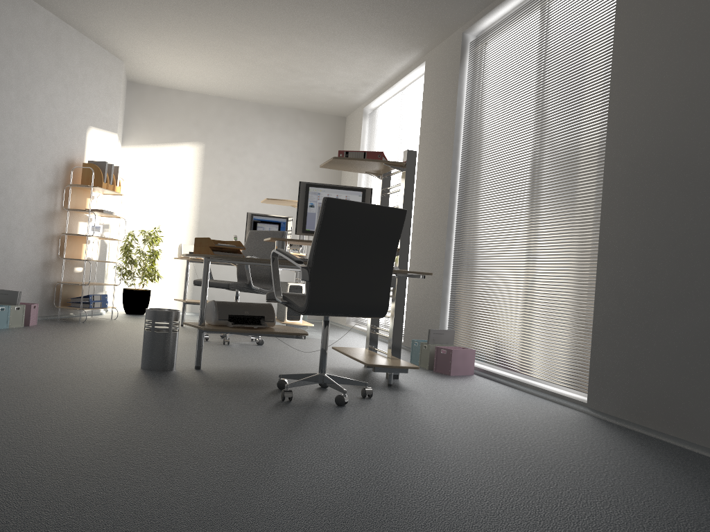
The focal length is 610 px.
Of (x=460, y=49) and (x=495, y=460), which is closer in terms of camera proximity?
(x=495, y=460)

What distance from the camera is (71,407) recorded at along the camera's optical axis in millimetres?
2663

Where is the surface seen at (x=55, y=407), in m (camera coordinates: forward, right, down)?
(2.64, -1.29, 0.61)

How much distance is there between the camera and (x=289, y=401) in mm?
3161

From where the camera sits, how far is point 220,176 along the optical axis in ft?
27.5

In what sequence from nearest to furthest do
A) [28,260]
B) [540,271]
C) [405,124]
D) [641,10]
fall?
1. [641,10]
2. [540,271]
3. [28,260]
4. [405,124]

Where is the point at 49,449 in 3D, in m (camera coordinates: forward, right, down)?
(2.07, -1.03, 0.62)

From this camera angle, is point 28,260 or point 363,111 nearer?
point 28,260

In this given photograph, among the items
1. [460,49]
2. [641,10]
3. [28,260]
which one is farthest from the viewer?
[28,260]

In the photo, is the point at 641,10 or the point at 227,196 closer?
the point at 641,10

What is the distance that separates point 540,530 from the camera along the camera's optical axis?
5.60 ft

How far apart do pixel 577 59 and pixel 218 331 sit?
291 centimetres

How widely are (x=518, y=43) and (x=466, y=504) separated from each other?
160 inches

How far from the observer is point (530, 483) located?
6.94 feet

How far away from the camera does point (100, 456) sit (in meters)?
2.03

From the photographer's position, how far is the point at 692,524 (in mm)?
1853

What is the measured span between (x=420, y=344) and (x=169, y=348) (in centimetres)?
204

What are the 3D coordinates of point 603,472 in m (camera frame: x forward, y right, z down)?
(2.32, 0.94, 0.78)

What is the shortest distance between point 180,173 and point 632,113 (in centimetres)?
622

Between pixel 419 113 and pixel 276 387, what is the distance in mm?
3919

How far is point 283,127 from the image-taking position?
8650mm

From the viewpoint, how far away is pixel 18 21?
554 centimetres

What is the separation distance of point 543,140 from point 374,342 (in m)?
1.89
